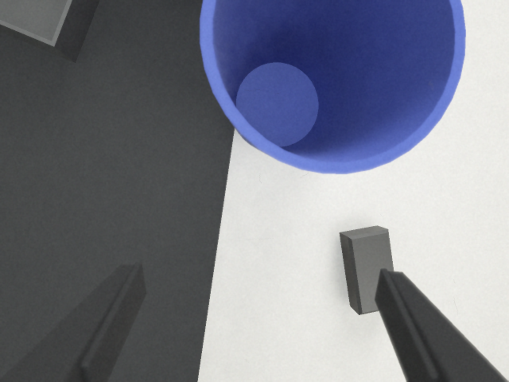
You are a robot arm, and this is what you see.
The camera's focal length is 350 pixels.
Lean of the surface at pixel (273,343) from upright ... 90 deg
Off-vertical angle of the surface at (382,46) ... 6 deg
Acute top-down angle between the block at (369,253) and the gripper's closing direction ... 80 deg
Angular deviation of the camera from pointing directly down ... 7 deg
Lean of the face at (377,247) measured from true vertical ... 90 deg
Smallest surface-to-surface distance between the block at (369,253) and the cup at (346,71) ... 4.8 centimeters
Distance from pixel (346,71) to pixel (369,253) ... 8.7 centimeters
